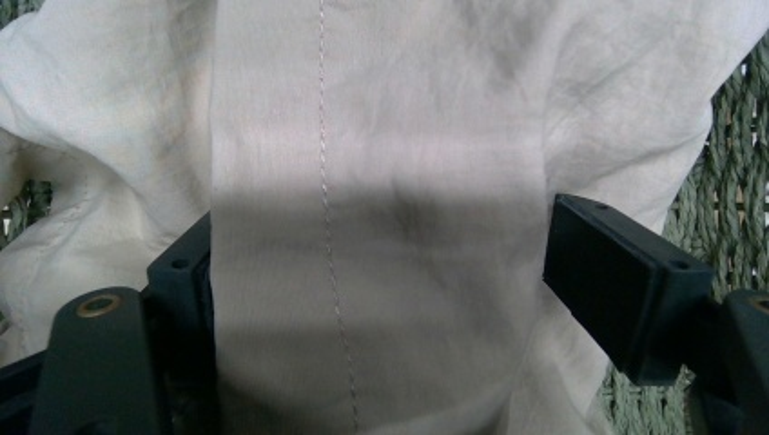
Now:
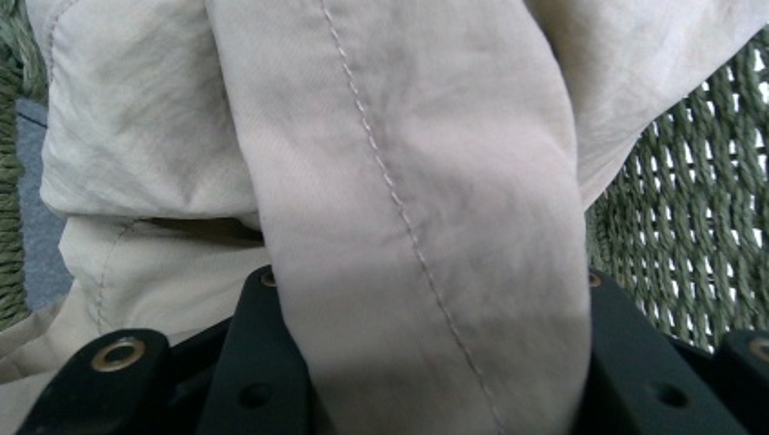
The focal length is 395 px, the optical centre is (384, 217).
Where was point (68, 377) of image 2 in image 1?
on the gripper
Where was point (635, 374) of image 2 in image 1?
on the gripper
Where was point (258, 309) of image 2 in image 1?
on the gripper
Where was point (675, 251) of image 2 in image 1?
out of view
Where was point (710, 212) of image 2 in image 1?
out of view
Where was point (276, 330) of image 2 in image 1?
on the gripper
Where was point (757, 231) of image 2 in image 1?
out of view
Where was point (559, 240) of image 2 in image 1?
moved
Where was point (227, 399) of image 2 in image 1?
on the gripper
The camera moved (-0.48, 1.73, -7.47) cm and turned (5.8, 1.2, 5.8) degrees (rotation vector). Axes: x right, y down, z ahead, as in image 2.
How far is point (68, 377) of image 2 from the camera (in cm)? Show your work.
In image 1: it moves with the camera, so can't triangulate
Depth by eye: about 5.7 cm
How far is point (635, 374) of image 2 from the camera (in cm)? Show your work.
In image 1: it moves with the camera, so can't triangulate
Depth by eye: about 5.7 cm
